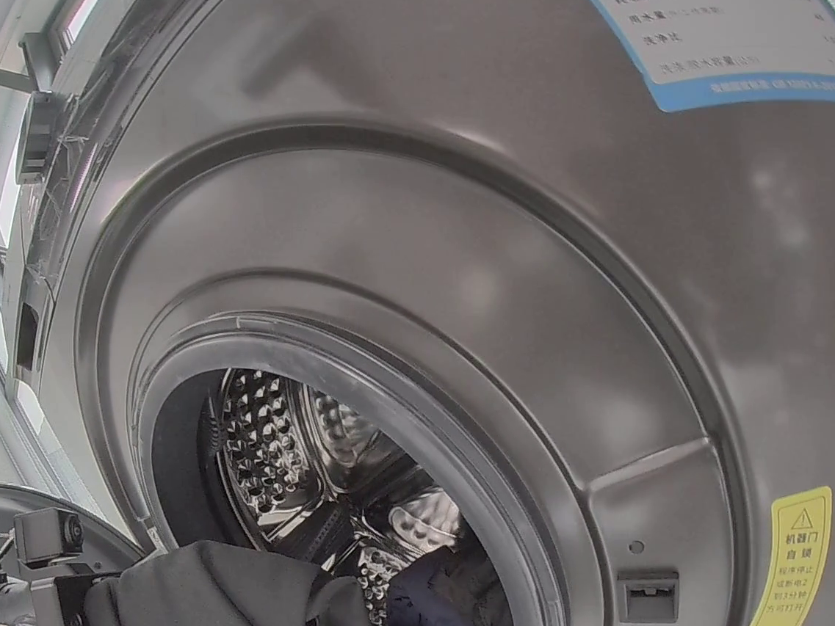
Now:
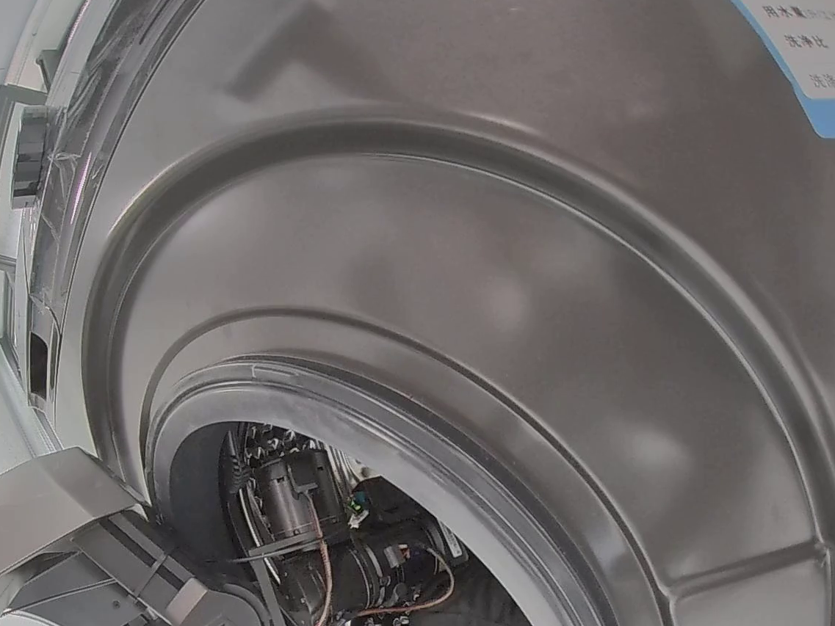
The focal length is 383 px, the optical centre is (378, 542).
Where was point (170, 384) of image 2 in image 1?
[161, 340]
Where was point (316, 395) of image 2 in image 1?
[291, 340]
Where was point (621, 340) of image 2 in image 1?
[522, 280]
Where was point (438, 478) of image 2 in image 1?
[390, 402]
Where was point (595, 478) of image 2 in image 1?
[513, 393]
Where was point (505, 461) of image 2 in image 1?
[443, 385]
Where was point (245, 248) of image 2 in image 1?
[235, 220]
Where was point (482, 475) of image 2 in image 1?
[425, 397]
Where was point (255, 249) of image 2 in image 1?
[243, 221]
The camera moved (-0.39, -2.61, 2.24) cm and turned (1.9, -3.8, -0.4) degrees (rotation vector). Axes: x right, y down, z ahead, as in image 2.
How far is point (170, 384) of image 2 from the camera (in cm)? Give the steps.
Match in image 1: (161, 340)
Lens distortion: too large to triangulate
Depth by eye ~ 16.2 cm
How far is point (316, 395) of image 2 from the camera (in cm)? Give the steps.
Match in image 1: (291, 340)
Lens distortion: too large to triangulate
Depth by eye ~ 11.6 cm
